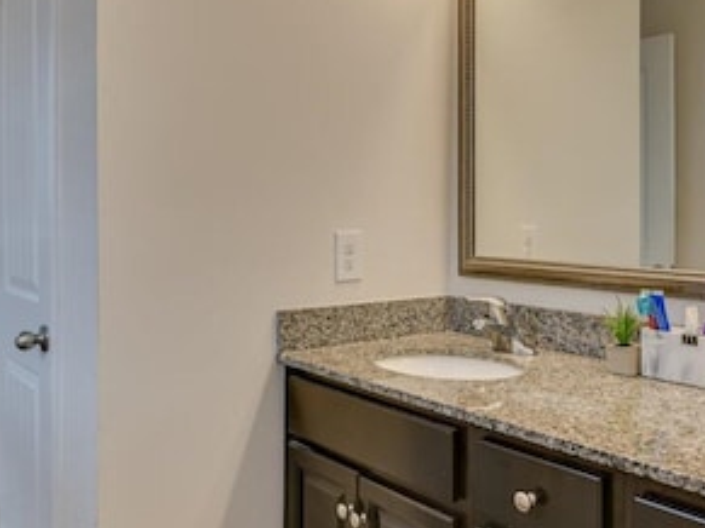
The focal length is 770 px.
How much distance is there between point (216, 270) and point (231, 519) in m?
0.57

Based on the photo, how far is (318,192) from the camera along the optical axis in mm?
1899

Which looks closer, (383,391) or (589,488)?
(589,488)

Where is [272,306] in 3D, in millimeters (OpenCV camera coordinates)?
(-186, 96, 1842)

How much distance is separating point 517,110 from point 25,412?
5.00 ft

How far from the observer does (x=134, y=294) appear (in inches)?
64.2

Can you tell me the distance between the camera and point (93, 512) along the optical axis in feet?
5.40

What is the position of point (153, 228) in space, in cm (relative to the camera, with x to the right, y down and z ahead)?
(-42, -8, 165)

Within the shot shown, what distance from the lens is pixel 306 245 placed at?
1.89 meters

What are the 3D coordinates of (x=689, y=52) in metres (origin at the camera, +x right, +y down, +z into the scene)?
(0.75, -0.47, 1.65)

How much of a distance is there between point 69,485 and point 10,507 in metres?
0.64

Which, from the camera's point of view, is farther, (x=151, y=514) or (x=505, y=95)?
(x=505, y=95)

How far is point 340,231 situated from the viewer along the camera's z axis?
6.38ft

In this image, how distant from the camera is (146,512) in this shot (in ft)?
5.54

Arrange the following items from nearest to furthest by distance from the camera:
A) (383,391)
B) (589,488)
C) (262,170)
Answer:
(589,488)
(383,391)
(262,170)

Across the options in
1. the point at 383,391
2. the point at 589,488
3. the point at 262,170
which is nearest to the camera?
the point at 589,488

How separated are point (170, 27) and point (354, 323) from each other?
33.0 inches

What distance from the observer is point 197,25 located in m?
1.68

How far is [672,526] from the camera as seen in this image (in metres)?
1.05

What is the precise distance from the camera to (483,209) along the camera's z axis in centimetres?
210

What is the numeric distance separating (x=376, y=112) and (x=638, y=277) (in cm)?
77

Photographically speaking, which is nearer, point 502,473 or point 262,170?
point 502,473

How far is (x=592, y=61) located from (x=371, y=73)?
1.83 feet
